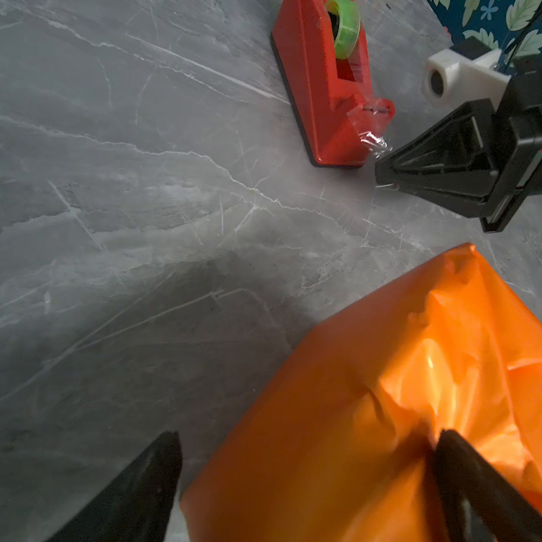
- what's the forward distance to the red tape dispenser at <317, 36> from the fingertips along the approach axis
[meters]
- 0.242 m
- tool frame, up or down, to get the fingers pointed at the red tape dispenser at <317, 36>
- up
